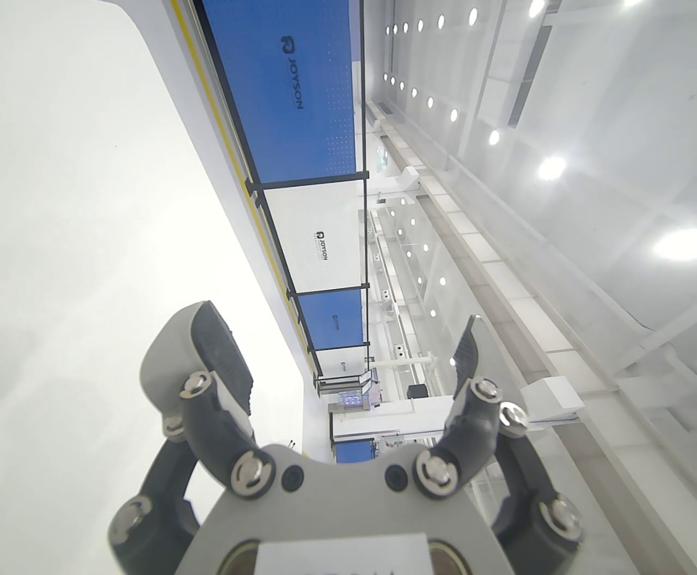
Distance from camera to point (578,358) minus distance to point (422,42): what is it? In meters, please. -1.83 m
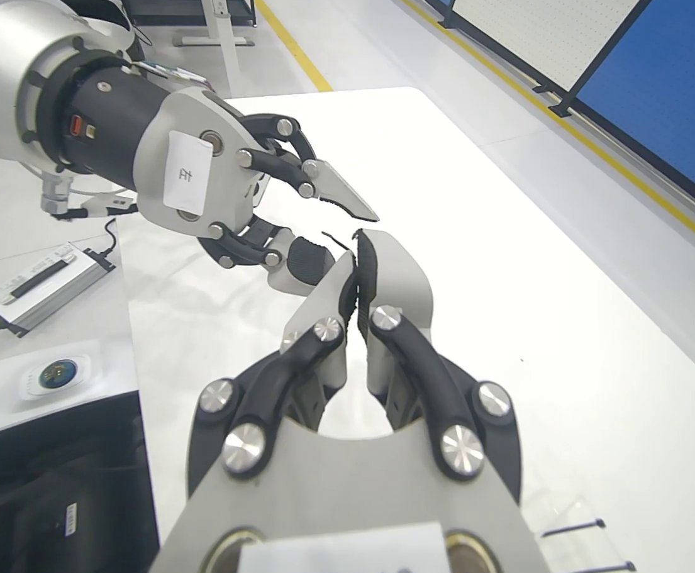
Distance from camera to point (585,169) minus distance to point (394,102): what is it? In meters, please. 0.95 m
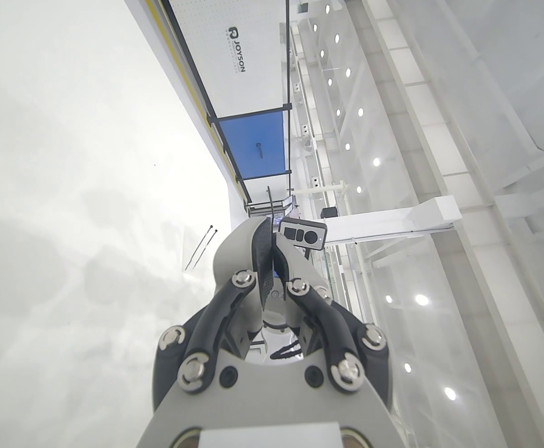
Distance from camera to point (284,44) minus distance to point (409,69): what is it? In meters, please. -1.80 m
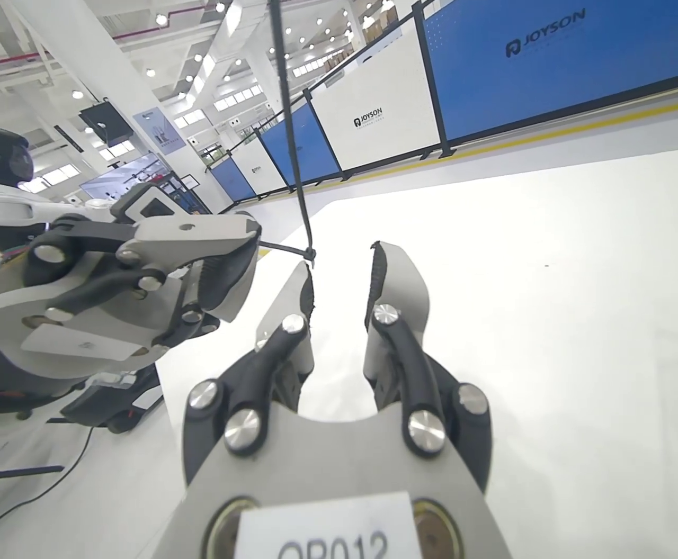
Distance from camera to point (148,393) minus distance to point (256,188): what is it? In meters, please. -3.09 m
